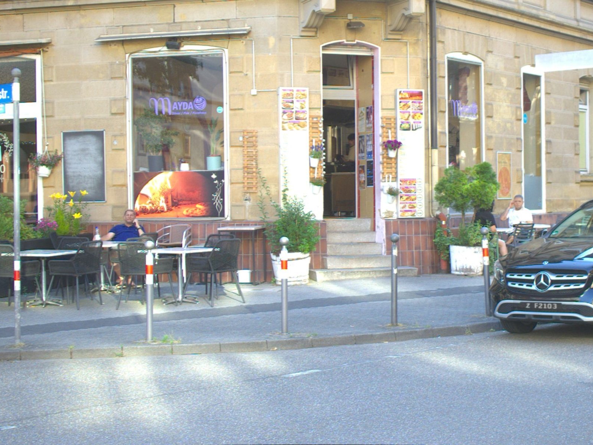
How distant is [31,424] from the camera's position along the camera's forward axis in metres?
8.93

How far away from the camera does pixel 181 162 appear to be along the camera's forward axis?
79.6 feet

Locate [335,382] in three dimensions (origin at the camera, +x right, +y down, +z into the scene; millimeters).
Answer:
(330, 1358, 10826)

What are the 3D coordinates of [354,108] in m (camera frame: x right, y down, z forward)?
(1.19, -2.35, 26.26)

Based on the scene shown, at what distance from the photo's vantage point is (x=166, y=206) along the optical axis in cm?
2102

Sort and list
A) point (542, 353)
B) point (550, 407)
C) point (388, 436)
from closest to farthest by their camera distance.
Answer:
point (388, 436), point (550, 407), point (542, 353)

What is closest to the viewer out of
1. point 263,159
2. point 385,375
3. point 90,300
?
point 385,375

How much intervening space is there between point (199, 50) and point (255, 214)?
2836 millimetres

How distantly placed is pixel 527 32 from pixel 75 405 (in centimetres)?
1618

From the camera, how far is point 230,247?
20.4 metres

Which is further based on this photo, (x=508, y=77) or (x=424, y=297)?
(x=508, y=77)

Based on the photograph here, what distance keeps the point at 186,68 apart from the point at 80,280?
201 inches

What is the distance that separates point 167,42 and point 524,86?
7.16 metres

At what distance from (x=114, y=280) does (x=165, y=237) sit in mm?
1033

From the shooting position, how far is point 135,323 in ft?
50.4

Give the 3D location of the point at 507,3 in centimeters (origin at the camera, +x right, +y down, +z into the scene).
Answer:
(386, -397, 2313)

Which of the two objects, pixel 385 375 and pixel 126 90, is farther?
pixel 126 90

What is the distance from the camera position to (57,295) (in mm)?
17881

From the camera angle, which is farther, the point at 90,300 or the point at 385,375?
the point at 90,300

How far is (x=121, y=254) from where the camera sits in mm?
19397

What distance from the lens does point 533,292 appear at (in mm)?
13308

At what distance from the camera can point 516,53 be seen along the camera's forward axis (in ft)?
77.5

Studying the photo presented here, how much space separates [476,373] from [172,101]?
10874 mm
